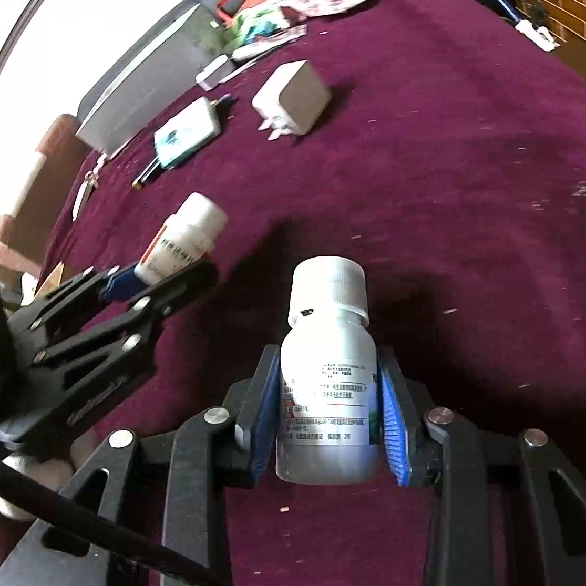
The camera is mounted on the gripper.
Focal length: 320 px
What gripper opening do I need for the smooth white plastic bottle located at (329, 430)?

Around 30 millimeters, I'd say.

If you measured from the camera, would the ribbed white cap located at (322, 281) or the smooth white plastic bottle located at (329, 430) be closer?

The smooth white plastic bottle is closer to the camera.

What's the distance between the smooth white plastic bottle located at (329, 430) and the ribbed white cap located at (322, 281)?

Looks like 50 millimeters.

